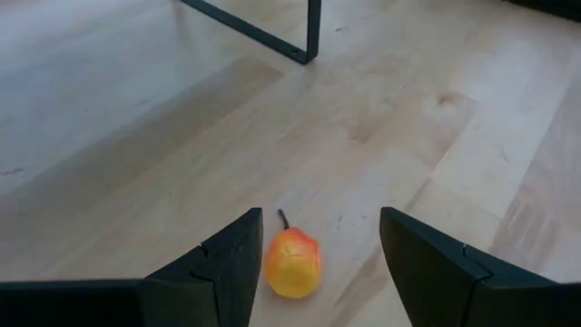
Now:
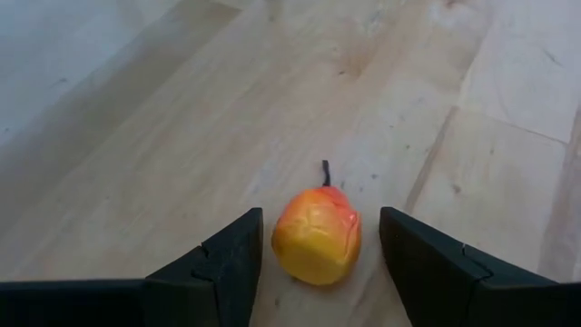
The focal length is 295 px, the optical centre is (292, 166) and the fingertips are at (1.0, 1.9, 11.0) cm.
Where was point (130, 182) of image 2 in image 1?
[185, 189]
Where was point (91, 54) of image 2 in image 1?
[164, 86]
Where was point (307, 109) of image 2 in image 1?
[323, 159]
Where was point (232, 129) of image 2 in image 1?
[267, 164]
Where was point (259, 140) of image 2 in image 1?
[285, 175]
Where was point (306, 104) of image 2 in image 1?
[323, 156]
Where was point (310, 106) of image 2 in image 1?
[326, 158]
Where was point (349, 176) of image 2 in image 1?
[346, 214]
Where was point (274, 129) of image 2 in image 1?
[297, 169]
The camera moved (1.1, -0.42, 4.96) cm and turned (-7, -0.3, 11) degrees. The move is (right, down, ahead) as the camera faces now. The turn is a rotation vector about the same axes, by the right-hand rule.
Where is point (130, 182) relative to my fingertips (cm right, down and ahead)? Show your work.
Match in image 1: (185, 189)
Lens distortion: small
Corrected for the turn = (185, 189) rotated by (7, 0.3, -11) degrees = (190, 173)
Disparity in x = 190 - 130 = 60 px
Pixels from centre = 190 - 292 = -102 px
Depth = (focal length × move right - pixels from centre × move ahead) / disparity = (295 × 1.1 - (-102) × 4.96) / 60 = (324.5 - (-505.92)) / 60 = 830.42 / 60 = 13.8 cm
Right of the camera = (x - centre x) × depth / focal length = (130 - 292) × 13.8 / 295 = -7.6 cm
Down from the camera = (y - centre y) × depth / focal length = (182 - 166) × 13.8 / 295 = 0.7 cm
Offset = (right, down, depth) - fingertips = (-7.6, 0.7, 13.8) - (1.0, 1.9, 11.0) = (-8.6, -1.2, 2.8) cm
Would closing now pinch that exact spot? no
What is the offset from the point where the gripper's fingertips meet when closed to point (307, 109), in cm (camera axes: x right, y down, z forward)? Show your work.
Match in image 1: (323, 159)
Lens distortion: small
Corrected for the turn = (323, 159) rotated by (7, 0.3, -11) degrees = (320, 117)
Disparity in x = 320 - 307 = 13 px
Pixels from centre = 320 - 292 = 28 px
Depth = (focal length × move right - pixels from centre × move ahead) / disparity = (295 × 1.1 - 28 × 4.96) / 13 = (324.5 - 138.88) / 13 = 185.62 / 13 = 14.3 cm
Right of the camera = (x - centre x) × depth / focal length = (307 - 292) × 14.3 / 295 = 0.7 cm
Down from the camera = (y - centre y) × depth / focal length = (109 - 166) × 14.3 / 295 = -2.8 cm
Offset = (right, down, depth) - fingertips = (0.7, -2.8, 14.3) - (1.0, 1.9, 11.0) = (-0.3, -4.7, 3.3) cm
Would closing now pinch that exact spot? no
